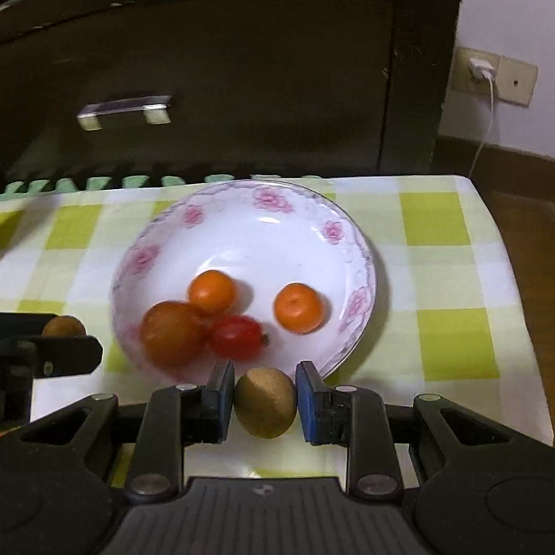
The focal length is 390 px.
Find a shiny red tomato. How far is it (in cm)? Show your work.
Location: (236, 336)
Endpoints: (210, 329), (264, 347)
Size in the image = sqrt((264 - 210)^2 + (347 - 329)^2) = 57 px
True size: about 3.5 cm
Depth = focal length * true size / size in the image = 390 * 3.5 / 57 = 23.9 cm
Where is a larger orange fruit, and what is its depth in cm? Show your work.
Location: (171, 333)
Endpoints: (143, 352), (201, 317)
Size in the image = sqrt((201 - 143)^2 + (352 - 317)^2) = 68 px
True size: about 4.2 cm
Depth = focal length * true size / size in the image = 390 * 4.2 / 68 = 24.1 cm
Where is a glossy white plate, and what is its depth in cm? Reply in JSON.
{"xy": [350, 237], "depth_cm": 26.5}
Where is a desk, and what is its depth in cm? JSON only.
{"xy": [441, 283], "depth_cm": 26.6}
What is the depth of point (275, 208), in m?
0.303
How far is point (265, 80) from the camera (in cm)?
27.8
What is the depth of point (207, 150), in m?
0.342
